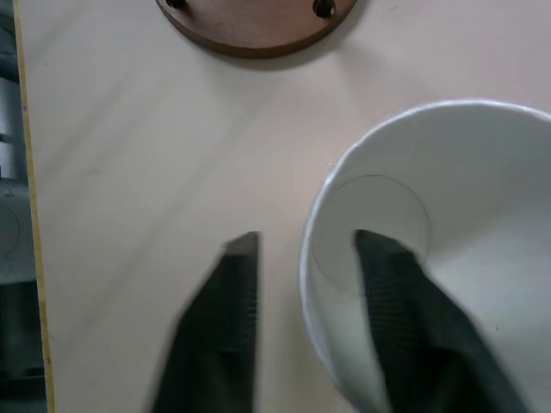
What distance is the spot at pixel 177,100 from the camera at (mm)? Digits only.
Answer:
163
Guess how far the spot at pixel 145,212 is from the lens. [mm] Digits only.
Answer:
159
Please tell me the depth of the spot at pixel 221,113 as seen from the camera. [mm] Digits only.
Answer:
163
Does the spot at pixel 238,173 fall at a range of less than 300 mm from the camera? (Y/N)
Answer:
Y.
